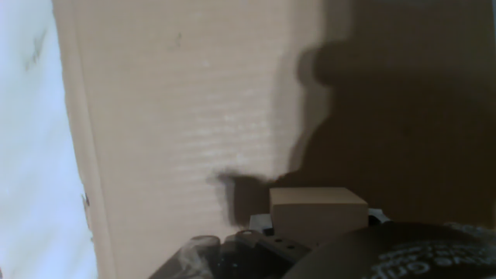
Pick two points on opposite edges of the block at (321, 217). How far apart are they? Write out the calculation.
True size ≈ 4.5 cm
Edges: (271, 217), (367, 217)
Apparent size = 367 - 271 = 96 px
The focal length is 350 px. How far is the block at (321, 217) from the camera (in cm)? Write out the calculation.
Distance = focal length · true size / apparent size = 350 · 4.5 / 96 = 16.4 cm
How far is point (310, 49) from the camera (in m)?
0.236
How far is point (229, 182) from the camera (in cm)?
24.4
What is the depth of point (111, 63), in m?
0.240
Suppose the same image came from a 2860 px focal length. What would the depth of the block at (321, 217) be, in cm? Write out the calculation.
Distance = focal length · true size / apparent size = 2860 · 4.5 / 96 = 134.1 cm
